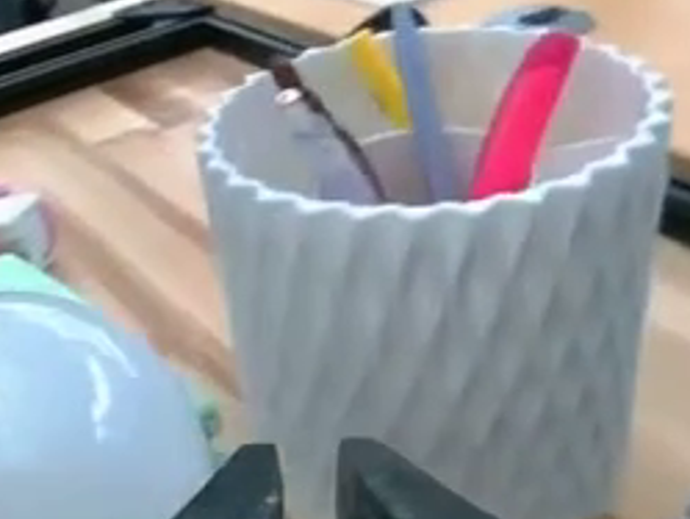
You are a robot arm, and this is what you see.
Q1. Is the surface at (x=192, y=451) or the surface at (x=383, y=498) the nearer one?
A1. the surface at (x=383, y=498)

Q2. Depth reading at the surface at (x=491, y=15)?
A2. 0.70 m

Q3. Please tell me the depth of the surface at (x=527, y=401) as seen from the camera.
A3. 0.22 m

Q4. Does the surface at (x=278, y=339) lie farther from the camera than the surface at (x=128, y=115)?
A4. no

Q5. Guess how far the surface at (x=1, y=140) is from the lens.
A5. 0.56 m

Q6. distance from the surface at (x=527, y=401) to the surface at (x=383, y=498)?
A6. 0.14 m

